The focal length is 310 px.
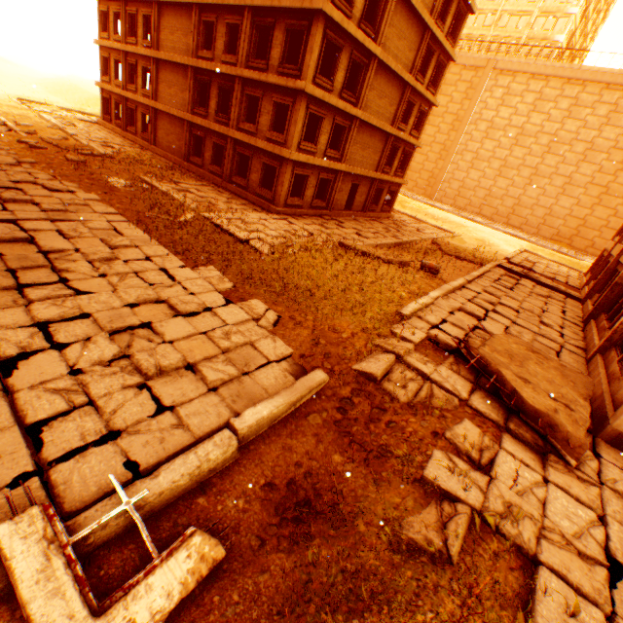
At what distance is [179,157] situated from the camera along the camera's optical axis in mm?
23688

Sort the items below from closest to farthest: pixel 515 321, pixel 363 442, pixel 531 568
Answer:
pixel 531 568 < pixel 363 442 < pixel 515 321

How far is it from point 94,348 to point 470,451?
7263 mm

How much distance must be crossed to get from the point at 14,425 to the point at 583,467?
954 centimetres

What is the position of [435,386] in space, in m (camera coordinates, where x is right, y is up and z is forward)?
(2.77, -1.68, 6.96)

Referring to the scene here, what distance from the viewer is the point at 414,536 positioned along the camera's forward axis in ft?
13.6

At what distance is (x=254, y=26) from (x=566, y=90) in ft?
137

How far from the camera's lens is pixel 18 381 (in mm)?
5113

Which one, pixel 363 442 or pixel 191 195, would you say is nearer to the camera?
pixel 363 442

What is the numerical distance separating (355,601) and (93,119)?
42490 millimetres

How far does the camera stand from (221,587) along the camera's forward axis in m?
3.74

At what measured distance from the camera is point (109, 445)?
15.1 ft

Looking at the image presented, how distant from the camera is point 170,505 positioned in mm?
4250

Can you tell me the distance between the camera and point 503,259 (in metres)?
24.5

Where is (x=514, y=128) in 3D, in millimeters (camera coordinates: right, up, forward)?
(27203, 24463, 41750)

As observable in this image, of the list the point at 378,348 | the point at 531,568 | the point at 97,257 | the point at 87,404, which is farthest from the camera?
the point at 97,257

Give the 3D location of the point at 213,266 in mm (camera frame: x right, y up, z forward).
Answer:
(-3420, 1583, 10891)

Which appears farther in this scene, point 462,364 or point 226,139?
point 226,139

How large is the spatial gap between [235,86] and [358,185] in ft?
33.9

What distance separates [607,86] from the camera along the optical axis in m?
35.7

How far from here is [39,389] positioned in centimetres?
504

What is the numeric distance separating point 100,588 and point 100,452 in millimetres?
1653
